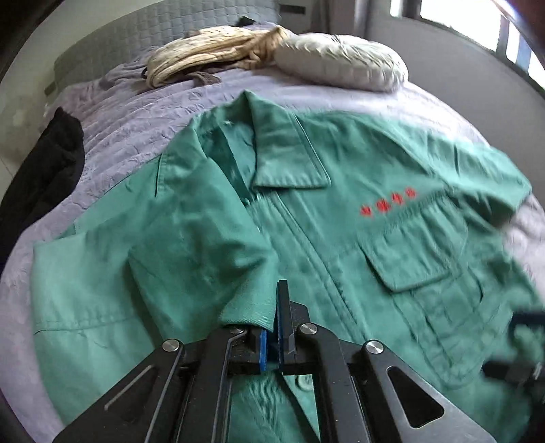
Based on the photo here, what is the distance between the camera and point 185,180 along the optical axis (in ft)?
0.615

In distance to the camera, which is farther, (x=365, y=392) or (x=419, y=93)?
(x=419, y=93)

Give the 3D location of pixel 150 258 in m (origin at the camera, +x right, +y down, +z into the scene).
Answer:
(-0.098, 0.021, 0.149)

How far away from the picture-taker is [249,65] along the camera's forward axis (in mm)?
534

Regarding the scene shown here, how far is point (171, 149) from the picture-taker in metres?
0.215

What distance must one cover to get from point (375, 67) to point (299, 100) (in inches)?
11.44

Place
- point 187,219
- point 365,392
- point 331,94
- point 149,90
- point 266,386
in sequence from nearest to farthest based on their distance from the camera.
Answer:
point 365,392 < point 266,386 < point 187,219 < point 331,94 < point 149,90

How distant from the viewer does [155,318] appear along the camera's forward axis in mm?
124

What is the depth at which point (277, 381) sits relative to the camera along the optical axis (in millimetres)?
110

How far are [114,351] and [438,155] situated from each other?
0.486m

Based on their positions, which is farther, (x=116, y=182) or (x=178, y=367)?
(x=116, y=182)

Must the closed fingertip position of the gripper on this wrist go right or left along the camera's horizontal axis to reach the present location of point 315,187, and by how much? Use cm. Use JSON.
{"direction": "right", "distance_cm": 3.9}

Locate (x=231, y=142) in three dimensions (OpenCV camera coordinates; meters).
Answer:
(-0.046, -0.100, 0.217)

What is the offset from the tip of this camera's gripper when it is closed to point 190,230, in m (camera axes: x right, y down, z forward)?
(-0.063, -0.037, 0.023)

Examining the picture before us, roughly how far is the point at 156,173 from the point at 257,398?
232 mm

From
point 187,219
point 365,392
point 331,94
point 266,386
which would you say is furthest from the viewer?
point 331,94

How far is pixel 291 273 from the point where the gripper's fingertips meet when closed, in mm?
19

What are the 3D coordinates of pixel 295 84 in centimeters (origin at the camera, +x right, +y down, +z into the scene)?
(5.7, -37.1, 43.3)

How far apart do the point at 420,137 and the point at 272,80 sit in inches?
15.08

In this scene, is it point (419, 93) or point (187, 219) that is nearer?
point (187, 219)

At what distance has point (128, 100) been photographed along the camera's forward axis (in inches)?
19.44

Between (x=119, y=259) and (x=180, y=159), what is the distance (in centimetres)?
12.3

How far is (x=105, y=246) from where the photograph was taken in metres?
0.156

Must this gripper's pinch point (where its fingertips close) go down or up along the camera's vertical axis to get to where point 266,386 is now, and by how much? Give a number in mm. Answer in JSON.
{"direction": "down", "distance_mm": 64}

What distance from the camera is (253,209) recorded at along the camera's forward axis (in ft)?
0.560

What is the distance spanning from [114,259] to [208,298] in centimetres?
10.4

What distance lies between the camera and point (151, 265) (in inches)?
5.72
